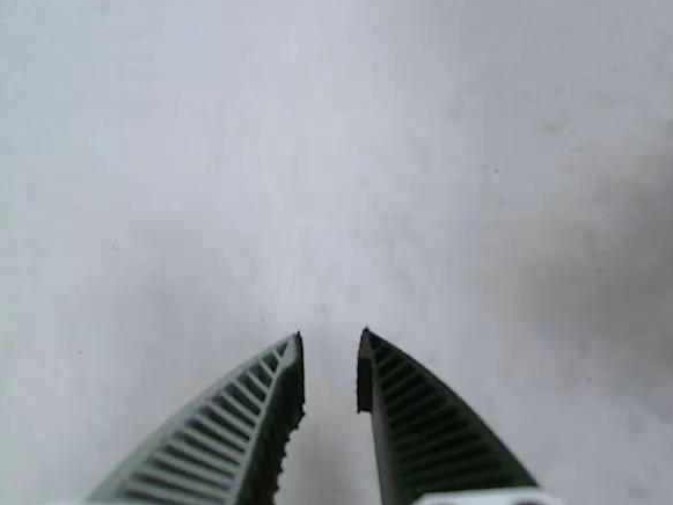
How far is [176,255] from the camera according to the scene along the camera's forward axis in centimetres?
22.1

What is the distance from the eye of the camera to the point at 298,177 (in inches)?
8.60

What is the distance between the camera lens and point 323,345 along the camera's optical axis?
19.7 centimetres

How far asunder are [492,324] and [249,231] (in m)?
0.101

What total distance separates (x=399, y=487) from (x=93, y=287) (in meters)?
0.182

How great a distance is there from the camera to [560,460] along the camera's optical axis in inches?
6.73

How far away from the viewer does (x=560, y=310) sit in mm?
183

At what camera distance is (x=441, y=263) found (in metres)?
0.196

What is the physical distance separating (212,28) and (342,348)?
16.4 centimetres

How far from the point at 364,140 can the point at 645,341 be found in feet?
0.404

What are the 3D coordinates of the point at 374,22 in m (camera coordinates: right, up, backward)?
(0.017, 0.101, -0.230)

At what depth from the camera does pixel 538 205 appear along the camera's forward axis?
7.66 inches

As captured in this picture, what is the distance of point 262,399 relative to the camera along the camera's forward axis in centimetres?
10.6

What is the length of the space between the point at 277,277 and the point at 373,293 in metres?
0.039

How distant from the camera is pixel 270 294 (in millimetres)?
207

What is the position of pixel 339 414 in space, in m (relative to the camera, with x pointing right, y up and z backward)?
(0.001, -0.057, -0.189)

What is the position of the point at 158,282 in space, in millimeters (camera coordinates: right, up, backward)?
(-75, -12, -219)

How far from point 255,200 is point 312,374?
0.248 feet
